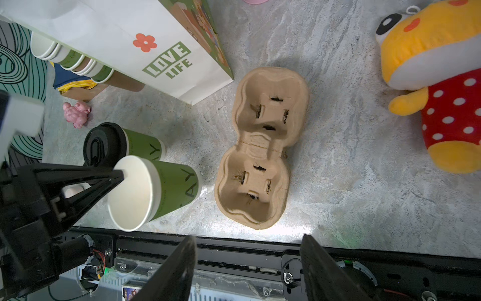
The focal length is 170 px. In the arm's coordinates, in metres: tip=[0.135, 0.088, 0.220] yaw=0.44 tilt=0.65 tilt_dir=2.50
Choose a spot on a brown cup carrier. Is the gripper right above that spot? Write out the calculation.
Brown cup carrier: at (251, 190)
Where the gripper would land: (280, 198)
Gap right in the picture ≈ -0.052 m
Gap up in the picture ≈ 0.003 m
Picture right, in the arm's axes = (cos(yaw), sin(yaw)) = (cos(0.44), sin(0.44)) = (0.905, 0.426)
Picture up, in the arm's axes = (-sin(yaw), cos(yaw)) = (-0.426, 0.905)
Move = gap right · picture right + gap up · picture up = -0.052 · (0.905, 0.426) + 0.003 · (-0.426, 0.905) = (-0.048, -0.019) m
Goal = tip + move = (0.135, 0.088) + (-0.048, -0.019) = (0.087, 0.069) m
Length of the move = √((-0.048)² + (-0.019)²) = 0.052 m
Lined up (within 0.02 m)? 0.052 ≥ 0.02, so no
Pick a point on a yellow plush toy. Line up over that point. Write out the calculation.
Yellow plush toy: at (430, 43)
Where the gripper would land: (280, 198)
Gap right in the picture ≈ 0.169 m
Gap up in the picture ≈ 0.168 m
Picture right, in the arm's axes = (cos(yaw), sin(yaw)) = (cos(0.44), sin(0.44)) = (0.905, 0.426)
Picture up, in the arm's axes = (-sin(yaw), cos(yaw)) = (-0.426, 0.905)
Move = gap right · picture right + gap up · picture up = 0.169 · (0.905, 0.426) + 0.168 · (-0.426, 0.905) = (0.081, 0.224) m
Goal = tip + move = (0.135, 0.088) + (0.081, 0.224) = (0.216, 0.312) m
Length of the move = √(0.081² + 0.224²) = 0.238 m
Lined up already (within 0.02 m)? 0.238 ≥ 0.02, so no
